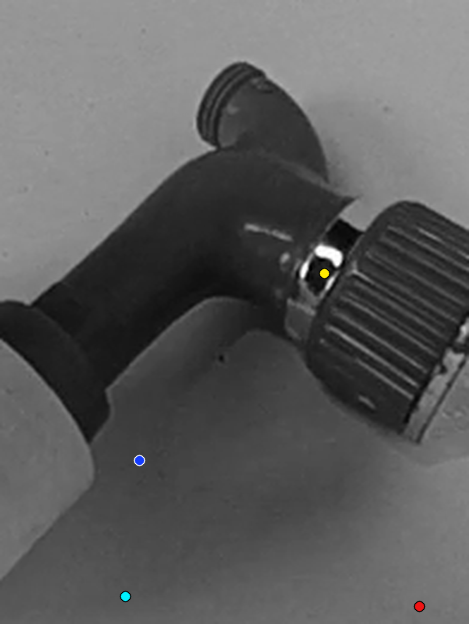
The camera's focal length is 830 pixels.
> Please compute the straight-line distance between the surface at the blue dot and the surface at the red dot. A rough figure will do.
about 60 mm
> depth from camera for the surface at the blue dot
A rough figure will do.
about 153 mm
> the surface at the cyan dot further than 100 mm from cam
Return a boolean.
true
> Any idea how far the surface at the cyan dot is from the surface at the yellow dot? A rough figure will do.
about 67 mm
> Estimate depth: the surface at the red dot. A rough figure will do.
about 143 mm
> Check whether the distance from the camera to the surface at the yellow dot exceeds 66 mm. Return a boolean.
true
